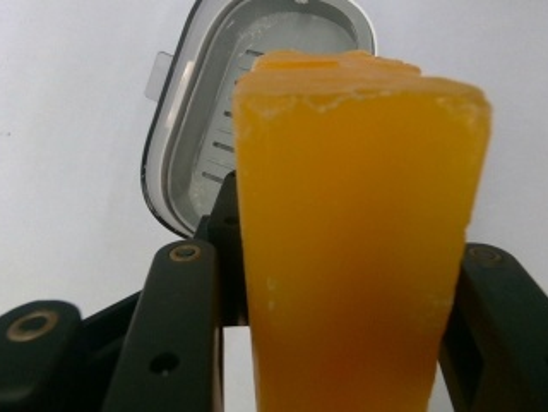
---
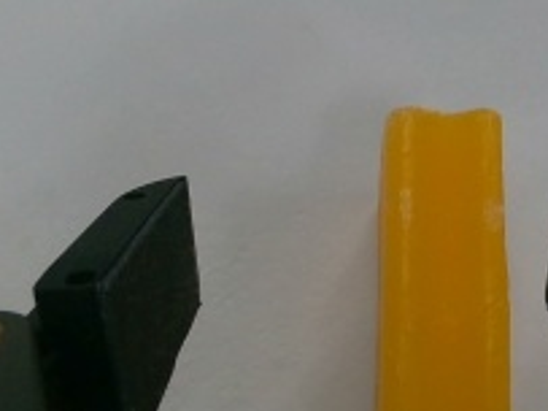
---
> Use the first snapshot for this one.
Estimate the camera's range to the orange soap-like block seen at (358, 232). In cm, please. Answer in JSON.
{"estimate_cm": 6.6}
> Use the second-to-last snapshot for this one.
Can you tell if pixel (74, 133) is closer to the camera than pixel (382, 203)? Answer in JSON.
{"estimate": false}
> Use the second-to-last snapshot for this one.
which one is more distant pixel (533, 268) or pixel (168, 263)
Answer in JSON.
{"estimate": "pixel (533, 268)"}
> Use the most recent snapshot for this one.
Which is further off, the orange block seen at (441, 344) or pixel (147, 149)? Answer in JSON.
{"estimate": "pixel (147, 149)"}
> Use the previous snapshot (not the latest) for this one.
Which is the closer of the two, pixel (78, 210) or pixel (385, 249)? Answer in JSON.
{"estimate": "pixel (385, 249)"}
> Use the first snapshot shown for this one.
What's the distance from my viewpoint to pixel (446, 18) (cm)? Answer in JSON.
{"estimate_cm": 20.3}
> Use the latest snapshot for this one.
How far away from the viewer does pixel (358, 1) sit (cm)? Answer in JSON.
{"estimate_cm": 23.4}
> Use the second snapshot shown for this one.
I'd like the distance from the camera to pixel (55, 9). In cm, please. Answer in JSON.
{"estimate_cm": 25.1}
